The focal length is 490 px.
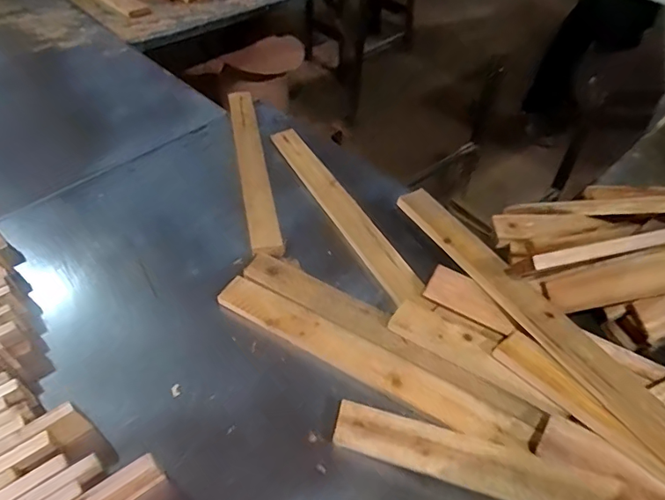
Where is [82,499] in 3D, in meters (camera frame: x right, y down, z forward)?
(-0.255, 0.254, 0.500)

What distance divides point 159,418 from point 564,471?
0.466 meters

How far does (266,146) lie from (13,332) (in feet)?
1.761

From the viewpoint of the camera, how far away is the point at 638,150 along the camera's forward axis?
38.43 inches

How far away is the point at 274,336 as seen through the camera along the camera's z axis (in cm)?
68.0

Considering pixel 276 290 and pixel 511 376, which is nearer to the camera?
pixel 511 376

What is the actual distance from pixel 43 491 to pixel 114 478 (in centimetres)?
7.1

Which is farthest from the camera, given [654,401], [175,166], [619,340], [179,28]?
[179,28]

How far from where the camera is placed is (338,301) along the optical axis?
71.2cm

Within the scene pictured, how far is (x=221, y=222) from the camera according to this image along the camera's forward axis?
0.876m

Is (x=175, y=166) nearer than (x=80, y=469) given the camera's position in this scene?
No

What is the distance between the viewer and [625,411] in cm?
53.7

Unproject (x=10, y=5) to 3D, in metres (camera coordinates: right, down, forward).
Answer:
(-1.046, -0.794, 1.600)

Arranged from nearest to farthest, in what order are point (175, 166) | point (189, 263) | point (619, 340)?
point (619, 340) → point (189, 263) → point (175, 166)

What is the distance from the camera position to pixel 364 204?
0.909 meters

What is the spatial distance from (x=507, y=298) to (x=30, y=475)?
1.935 feet

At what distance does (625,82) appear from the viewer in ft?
7.189

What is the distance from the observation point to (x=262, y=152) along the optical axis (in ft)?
3.161

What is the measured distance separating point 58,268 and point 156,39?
903mm

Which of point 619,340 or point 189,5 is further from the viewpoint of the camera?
point 189,5

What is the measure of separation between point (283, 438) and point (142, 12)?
1.418 metres

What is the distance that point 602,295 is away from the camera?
63.2 cm

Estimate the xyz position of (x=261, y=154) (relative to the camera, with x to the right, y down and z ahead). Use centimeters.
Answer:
(-13.9, -18.8, 96.8)
